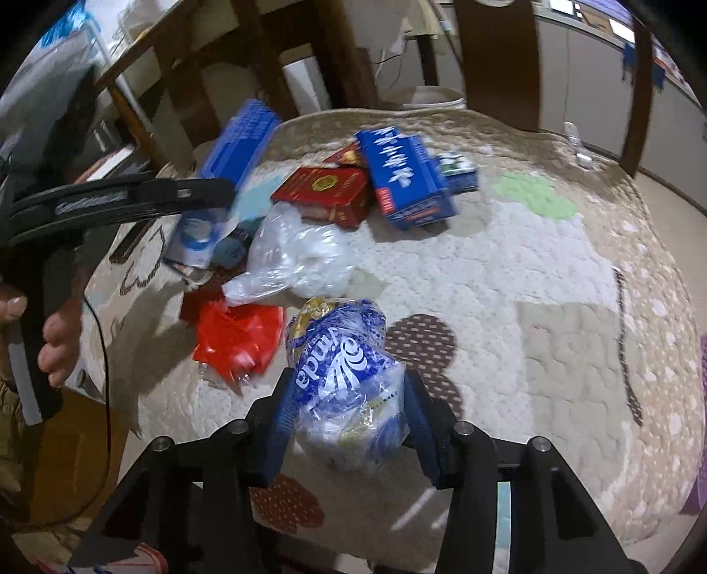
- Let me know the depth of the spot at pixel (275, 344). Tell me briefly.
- 0.168 m from the camera.
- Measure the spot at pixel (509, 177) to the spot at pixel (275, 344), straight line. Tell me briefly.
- roughly 0.271 m
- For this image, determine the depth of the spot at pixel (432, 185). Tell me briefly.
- Roughly 0.165 m.
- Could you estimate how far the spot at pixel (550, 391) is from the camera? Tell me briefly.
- The camera is 0.114 m from the spot at pixel (550, 391).
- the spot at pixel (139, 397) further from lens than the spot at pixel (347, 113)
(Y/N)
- N
